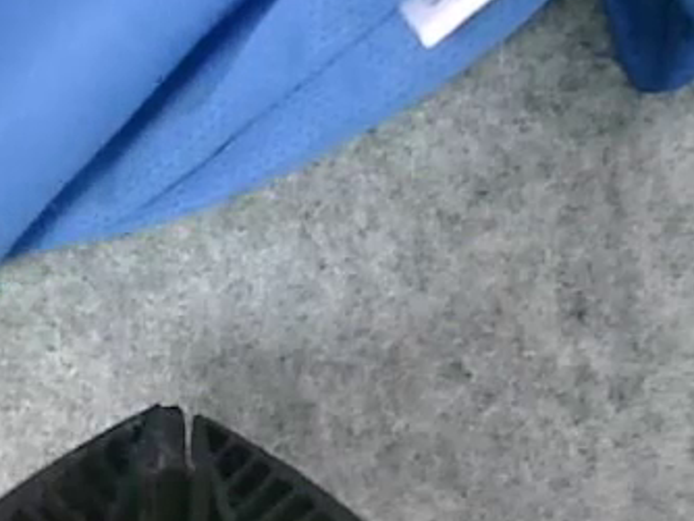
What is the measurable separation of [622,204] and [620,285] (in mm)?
12

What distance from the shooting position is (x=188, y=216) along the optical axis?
135mm

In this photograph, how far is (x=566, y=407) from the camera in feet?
0.449

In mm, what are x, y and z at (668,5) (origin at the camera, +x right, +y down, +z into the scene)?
(46, -37, 144)

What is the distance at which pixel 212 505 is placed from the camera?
11.0 centimetres

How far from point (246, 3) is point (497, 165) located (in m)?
0.043

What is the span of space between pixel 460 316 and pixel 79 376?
2.17 inches

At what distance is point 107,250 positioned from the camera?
0.134m

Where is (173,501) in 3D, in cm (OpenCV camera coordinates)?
(-2.2, 3.0, 11.6)

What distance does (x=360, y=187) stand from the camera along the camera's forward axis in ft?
0.452

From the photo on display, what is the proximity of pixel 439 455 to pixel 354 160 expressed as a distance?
44 millimetres

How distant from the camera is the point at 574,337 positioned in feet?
0.453

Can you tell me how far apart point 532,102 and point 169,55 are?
52 mm

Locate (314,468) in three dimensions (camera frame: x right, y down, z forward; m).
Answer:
(-0.005, 0.029, 0.134)

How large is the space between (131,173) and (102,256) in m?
0.013

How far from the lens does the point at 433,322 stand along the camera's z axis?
137mm

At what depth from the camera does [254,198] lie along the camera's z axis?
13.6 centimetres

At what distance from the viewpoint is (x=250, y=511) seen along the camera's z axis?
10.6 centimetres
